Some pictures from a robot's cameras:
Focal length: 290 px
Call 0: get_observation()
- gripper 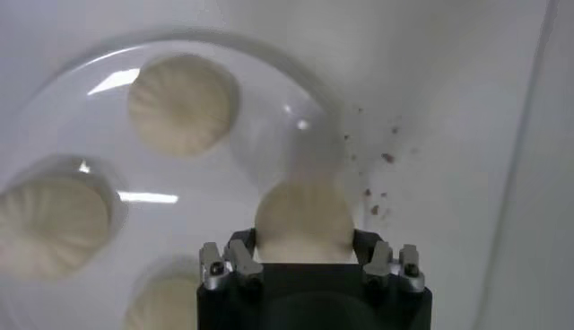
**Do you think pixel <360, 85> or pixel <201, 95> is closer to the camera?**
Pixel <201, 95>.

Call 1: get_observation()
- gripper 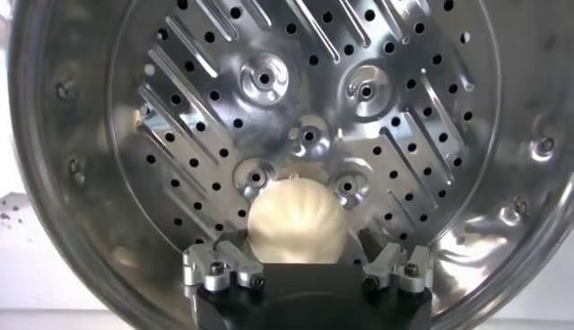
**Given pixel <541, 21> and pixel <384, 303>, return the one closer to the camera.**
Pixel <384, 303>.

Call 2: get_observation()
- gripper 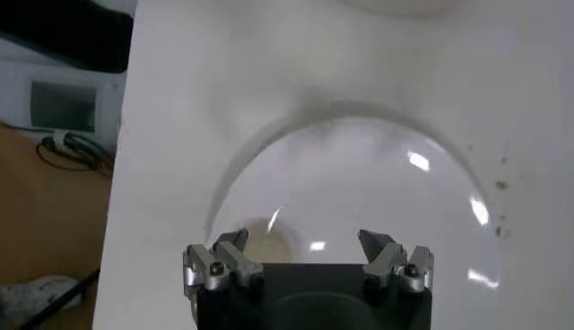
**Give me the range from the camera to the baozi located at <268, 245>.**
About 32.4cm.

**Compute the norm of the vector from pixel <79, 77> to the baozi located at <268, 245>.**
About 78.1cm.

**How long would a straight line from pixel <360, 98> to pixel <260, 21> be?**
About 14.6cm.

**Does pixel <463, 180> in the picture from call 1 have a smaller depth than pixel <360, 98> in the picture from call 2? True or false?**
True.

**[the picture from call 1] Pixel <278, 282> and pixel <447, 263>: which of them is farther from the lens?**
Pixel <447, 263>.

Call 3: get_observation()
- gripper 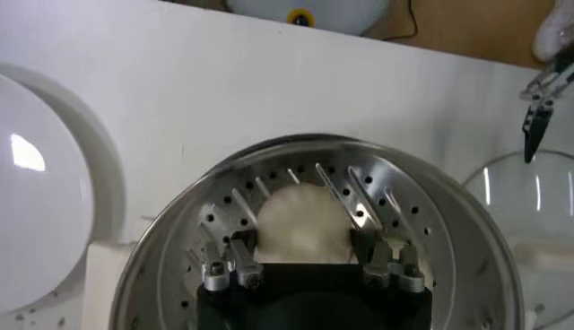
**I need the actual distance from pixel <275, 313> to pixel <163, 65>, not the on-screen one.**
About 35.7cm.

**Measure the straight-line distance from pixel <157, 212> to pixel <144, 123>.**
About 12.2cm.

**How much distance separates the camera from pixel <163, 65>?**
About 37.9cm.

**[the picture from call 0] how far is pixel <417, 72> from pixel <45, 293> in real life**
About 46.0cm.

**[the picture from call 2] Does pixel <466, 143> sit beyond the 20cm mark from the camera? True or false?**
True.

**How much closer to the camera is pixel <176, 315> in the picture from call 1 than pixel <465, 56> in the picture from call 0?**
17.3cm.

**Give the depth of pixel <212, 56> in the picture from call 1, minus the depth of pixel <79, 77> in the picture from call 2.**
-58.4cm.

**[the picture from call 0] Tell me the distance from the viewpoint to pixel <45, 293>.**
About 28.4cm.

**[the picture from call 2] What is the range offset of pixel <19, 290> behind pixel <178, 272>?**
About 62.4cm.

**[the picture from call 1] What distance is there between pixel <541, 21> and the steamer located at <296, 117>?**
About 15.1cm.

